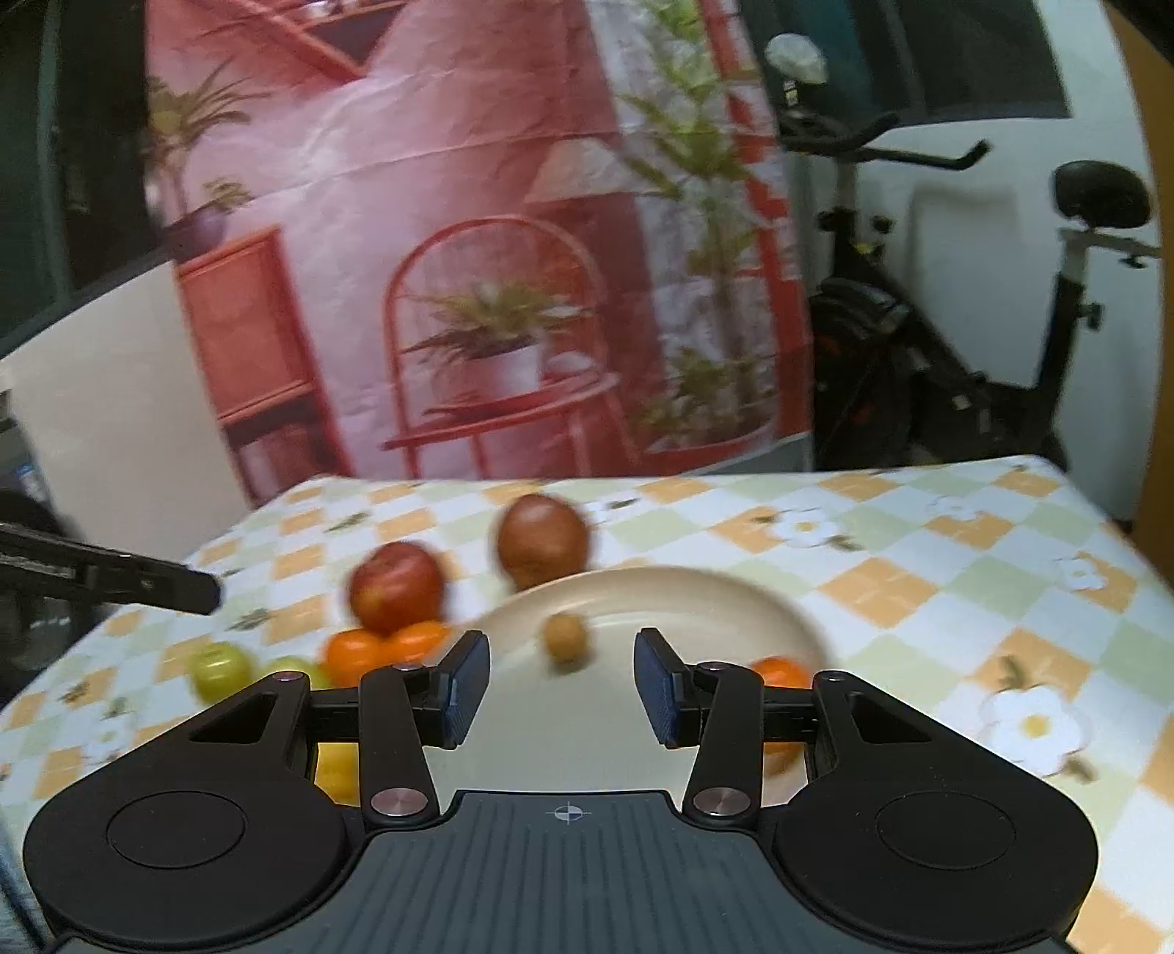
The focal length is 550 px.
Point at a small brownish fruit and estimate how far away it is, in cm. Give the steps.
Location: (544, 538)
Opposite edges: (496, 551), (586, 523)
Apparent size = √((586 - 496)² + (551 - 523)²) = 94 px
Physical size ≈ 5.8 cm
Depth = focal length × physical size / apparent size = 550 × 5.8 / 94 = 33.9 cm
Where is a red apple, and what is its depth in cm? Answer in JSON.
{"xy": [397, 588], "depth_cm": 29.9}
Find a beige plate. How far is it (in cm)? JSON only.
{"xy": [548, 730], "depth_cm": 23.9}
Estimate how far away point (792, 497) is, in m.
0.401
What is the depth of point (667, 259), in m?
0.982
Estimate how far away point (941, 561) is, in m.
0.279
